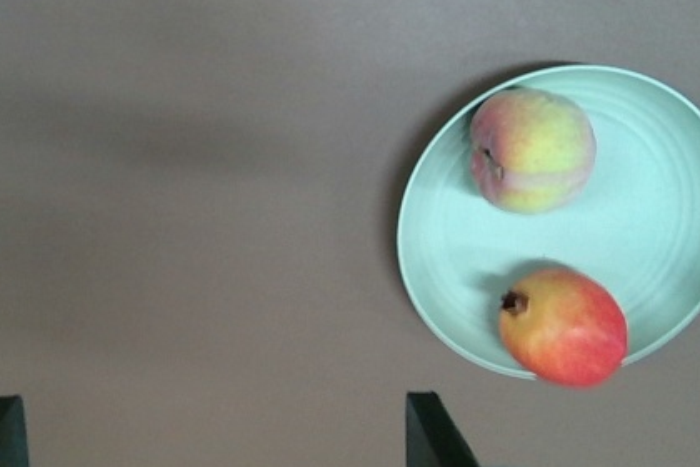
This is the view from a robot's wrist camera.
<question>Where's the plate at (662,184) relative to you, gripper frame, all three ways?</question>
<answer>Approximately 29.2 cm right, 1.7 cm up and 27.9 cm forward.</answer>
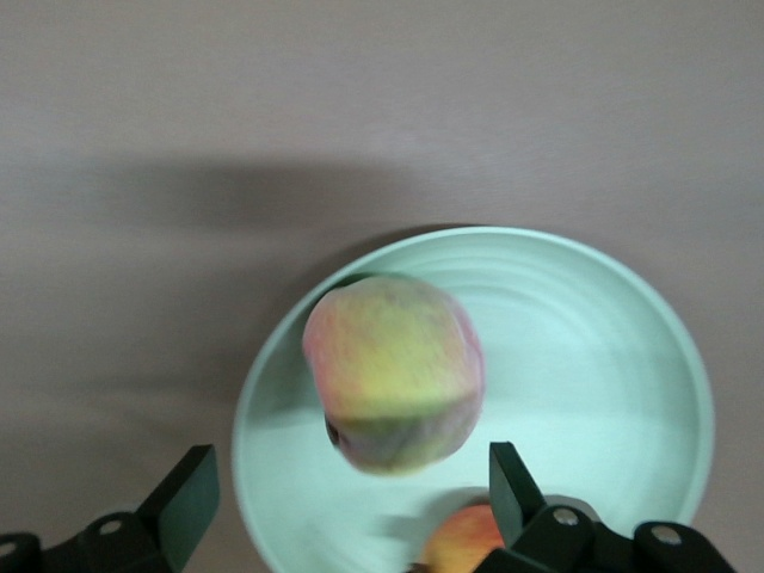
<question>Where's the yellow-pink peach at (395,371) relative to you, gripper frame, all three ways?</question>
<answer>Approximately 1.4 cm right, 3.2 cm up and 0.3 cm back.</answer>
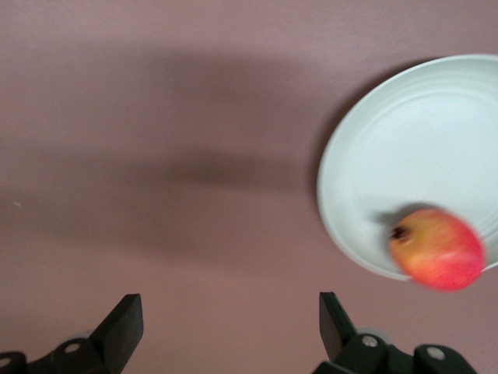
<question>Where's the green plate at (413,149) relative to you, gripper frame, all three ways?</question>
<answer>Approximately 17.2 cm right, 8.2 cm up and 14.0 cm forward.</answer>
